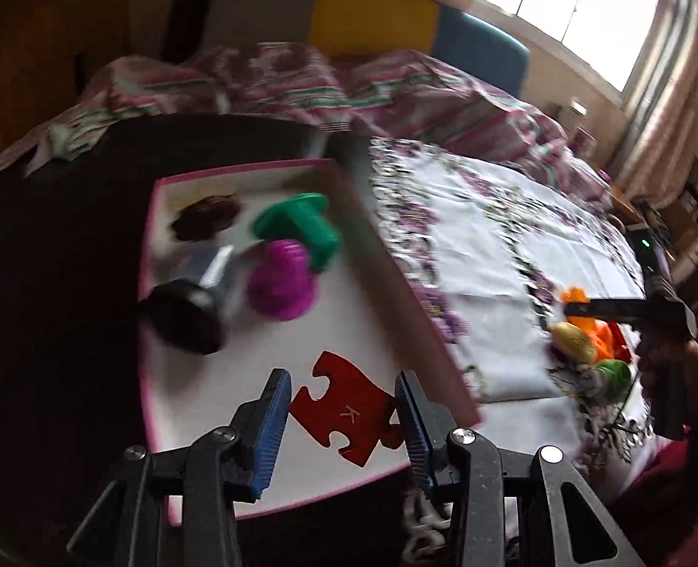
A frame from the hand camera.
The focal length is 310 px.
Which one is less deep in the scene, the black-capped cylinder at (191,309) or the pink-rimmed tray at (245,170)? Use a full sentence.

Looking at the black-capped cylinder at (191,309) and the pink-rimmed tray at (245,170), what sits nearer the lens is the black-capped cylinder.

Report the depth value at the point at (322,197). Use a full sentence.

From where the picture was taken, the point at (322,197) is about 27.2 cm away.

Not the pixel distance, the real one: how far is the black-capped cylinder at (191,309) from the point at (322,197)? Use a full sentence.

A string stretched from the black-capped cylinder at (191,309) to the point at (322,197) would measure 15.8 cm.

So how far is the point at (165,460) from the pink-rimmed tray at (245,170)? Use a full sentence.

Going straight from the point at (165,460) to the pink-rimmed tray at (245,170) covers 29.4 cm.

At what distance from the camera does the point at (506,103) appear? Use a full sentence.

The distance from the camera to the point at (506,103) is 74.9 cm.

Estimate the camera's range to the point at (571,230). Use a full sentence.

Measured from the camera, the point at (571,230) is 48.0 cm away.

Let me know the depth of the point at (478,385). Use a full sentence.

The point at (478,385) has a depth from the camera of 21.9 cm.

